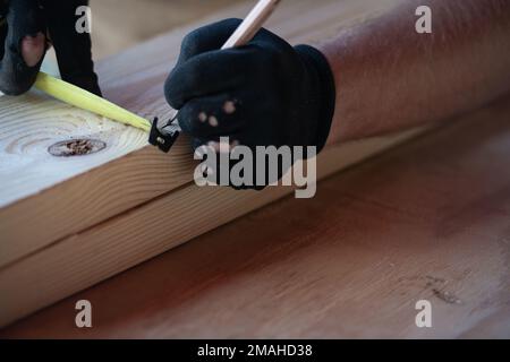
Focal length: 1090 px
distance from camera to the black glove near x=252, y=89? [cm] About 78.9 cm.
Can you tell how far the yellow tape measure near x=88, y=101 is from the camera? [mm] About 877 mm.
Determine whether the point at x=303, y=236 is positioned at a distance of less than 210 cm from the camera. Yes.
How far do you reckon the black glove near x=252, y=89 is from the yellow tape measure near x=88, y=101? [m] About 0.159 m.
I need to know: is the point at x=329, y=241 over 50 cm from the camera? Yes.
